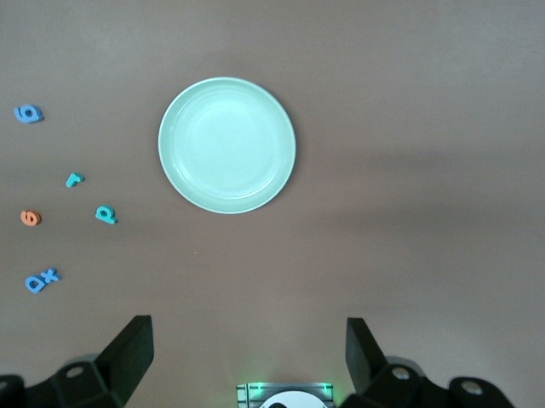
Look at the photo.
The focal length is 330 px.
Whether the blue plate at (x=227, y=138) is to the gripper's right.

no

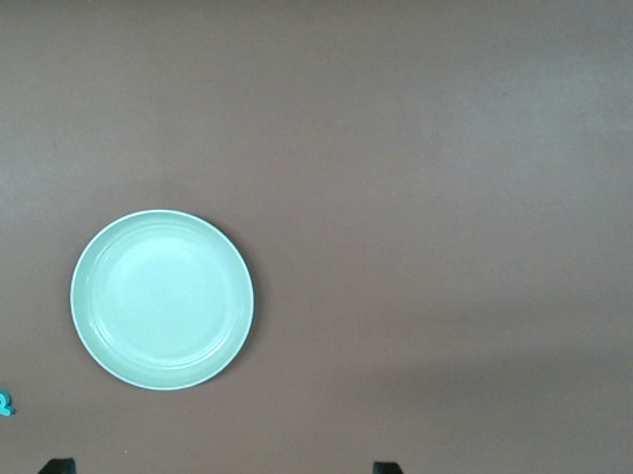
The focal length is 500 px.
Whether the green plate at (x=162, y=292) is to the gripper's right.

no

